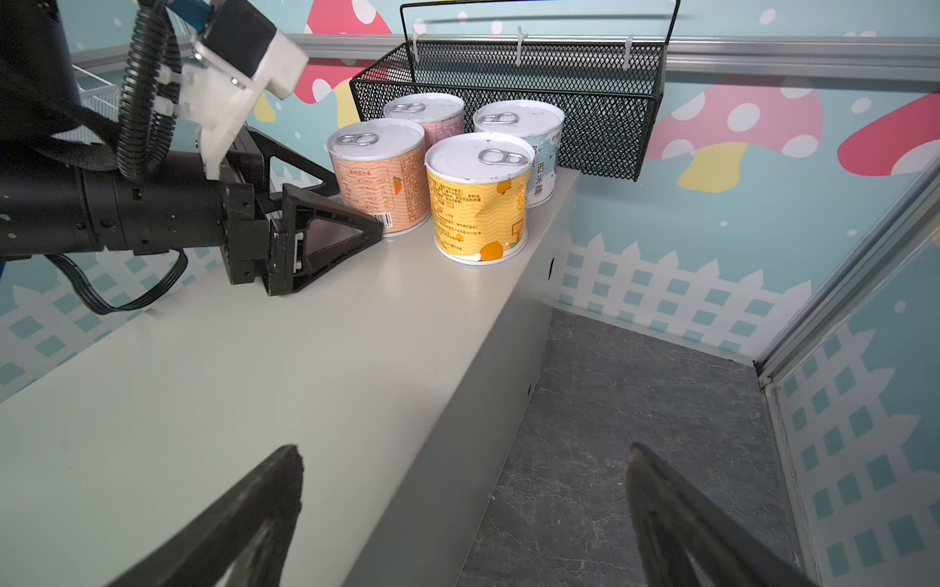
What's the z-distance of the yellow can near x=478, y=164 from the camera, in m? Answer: About 0.219 metres from the camera.
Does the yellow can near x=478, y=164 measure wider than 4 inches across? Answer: No
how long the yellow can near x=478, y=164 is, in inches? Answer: Probably 3.7 inches.
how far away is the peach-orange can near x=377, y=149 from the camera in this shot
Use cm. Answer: The depth is 24.0 centimetres.
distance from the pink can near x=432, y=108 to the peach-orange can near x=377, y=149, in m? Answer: Looks like 0.090 metres.
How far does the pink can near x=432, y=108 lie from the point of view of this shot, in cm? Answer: Around 30.0 centimetres.
